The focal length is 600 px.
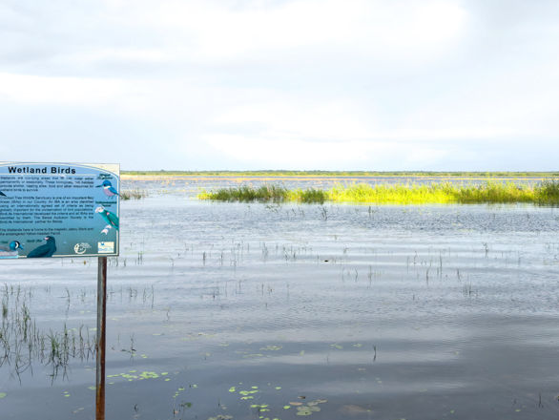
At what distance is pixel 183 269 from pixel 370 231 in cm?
1174

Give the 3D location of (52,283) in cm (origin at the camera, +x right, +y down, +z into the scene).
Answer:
(-549, 179, 1537)

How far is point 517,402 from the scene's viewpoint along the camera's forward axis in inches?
271

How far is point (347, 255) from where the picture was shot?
19413mm

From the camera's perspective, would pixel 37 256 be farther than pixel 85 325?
No

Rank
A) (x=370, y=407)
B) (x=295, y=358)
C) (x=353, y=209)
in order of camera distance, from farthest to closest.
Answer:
(x=353, y=209) > (x=295, y=358) > (x=370, y=407)

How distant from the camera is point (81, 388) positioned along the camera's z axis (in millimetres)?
7917

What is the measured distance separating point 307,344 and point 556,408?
161 inches

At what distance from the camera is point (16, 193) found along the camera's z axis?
5715mm

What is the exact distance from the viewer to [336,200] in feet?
156

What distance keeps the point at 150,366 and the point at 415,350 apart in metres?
3.91

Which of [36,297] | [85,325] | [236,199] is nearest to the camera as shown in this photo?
[85,325]

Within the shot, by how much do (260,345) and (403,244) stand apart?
516 inches

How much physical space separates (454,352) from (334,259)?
9690 millimetres

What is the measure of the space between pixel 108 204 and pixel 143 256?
1417cm

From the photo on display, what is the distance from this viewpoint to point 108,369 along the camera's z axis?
27.9 feet

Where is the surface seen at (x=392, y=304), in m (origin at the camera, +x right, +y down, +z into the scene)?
(2.38, 1.97, 12.39)

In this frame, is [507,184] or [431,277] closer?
[431,277]

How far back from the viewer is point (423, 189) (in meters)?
49.2

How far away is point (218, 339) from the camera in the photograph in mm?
10062

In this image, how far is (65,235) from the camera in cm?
583

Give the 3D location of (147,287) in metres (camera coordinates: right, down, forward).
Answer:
(-3.08, 1.83, 14.61)

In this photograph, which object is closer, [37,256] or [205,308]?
[37,256]
